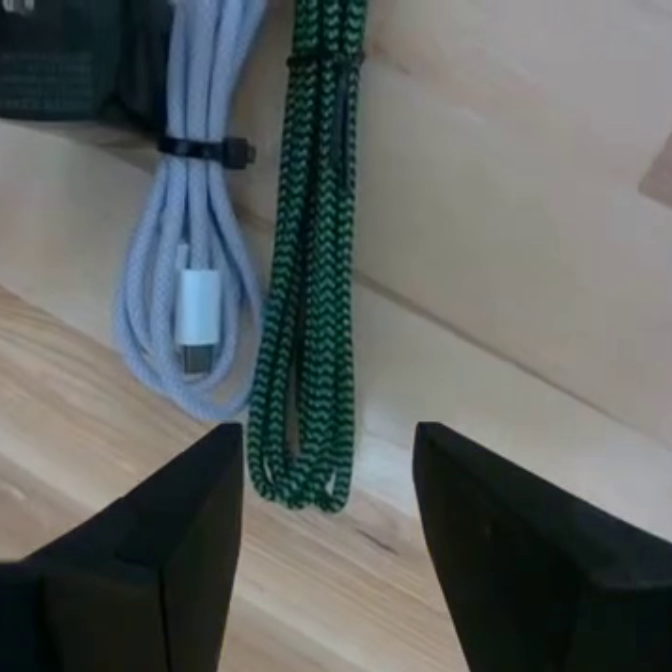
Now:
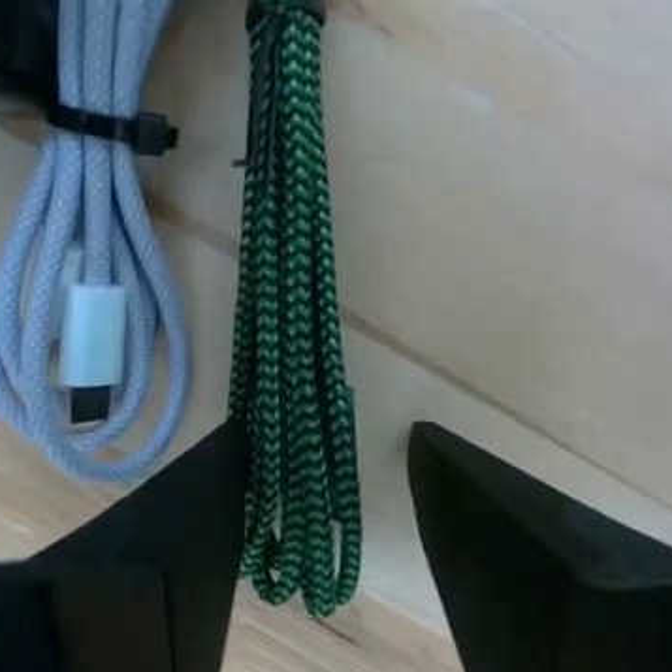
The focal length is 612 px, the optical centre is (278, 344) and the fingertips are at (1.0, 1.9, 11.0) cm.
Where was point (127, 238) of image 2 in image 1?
[219, 233]
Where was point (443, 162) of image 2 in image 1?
[449, 166]
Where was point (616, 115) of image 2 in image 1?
[583, 127]
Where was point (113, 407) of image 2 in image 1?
[215, 362]
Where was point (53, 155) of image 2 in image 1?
[165, 174]
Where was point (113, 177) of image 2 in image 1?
[209, 188]
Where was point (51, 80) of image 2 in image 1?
[162, 117]
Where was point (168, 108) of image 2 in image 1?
[246, 133]
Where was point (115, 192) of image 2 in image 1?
[210, 200]
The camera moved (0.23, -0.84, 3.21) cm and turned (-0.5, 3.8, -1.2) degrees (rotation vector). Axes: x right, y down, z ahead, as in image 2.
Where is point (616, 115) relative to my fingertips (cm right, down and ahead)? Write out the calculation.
Same point in image 1: (583, 127)
Lens distortion: small
Without the rotation = (583, 127) rotated by (0.5, -3.8, 1.2) degrees = (539, 133)
Shift in x = 539 − 616 = -77 px
Pixels from centre = 539 − 278 = 261 px
Depth = (focal length × move right − pixels from centre × move ahead) ÷ shift = (612 × 0.23 − 261 × 3.21) ÷ (-77) = (140.76 − 837.81) ÷ (-77) = -697.05 ÷ (-77) = 9.1 cm
Right of the camera = (x − centre x) × depth ÷ focal length = (616 − 278) × 9.1 ÷ 612 = 5.0 cm
Down from the camera = (y − centre y) × depth ÷ focal length = (115 − 344) × 9.1 ÷ 612 = -3.4 cm
From the fingertips = (right, down, depth) − fingertips = (5.0, -3.4, 9.1) − (1.0, 1.9, 11.0) = (4.0, -5.3, -1.9) cm
Between the fingers? no
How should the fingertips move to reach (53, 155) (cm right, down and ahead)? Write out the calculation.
Same point in image 1: (165, 174)
Lens distortion: small
Without the rotation = (165, 174) rotated by (0.5, -3.8, 1.2) degrees = (126, 163)
Shift in x = 126 − 53 = 73 px
Pixels from centre = 126 − 278 = -152 px
Depth = (focal length × move right − pixels from centre × move ahead) ÷ shift = (612 × 0.23 − (-152) × 3.21) ÷ 73 = (140.76 − (-487.92)) ÷ 73 = 628.68 ÷ 73 = 8.6 cm
Right of the camera = (x − centre x) × depth ÷ focal length = (53 − 278) × 8.6 ÷ 612 = -3.2 cm
Down from the camera = (y − centre y) × depth ÷ focal length = (155 − 344) × 8.6 ÷ 612 = -2.7 cm
From the fingertips = (right, down, depth) − fingertips = (-3.2, -2.7, 8.6) − (1.0, 1.9, 11.0) = (-4.2, -4.6, -2.4) cm
Between the fingers? no
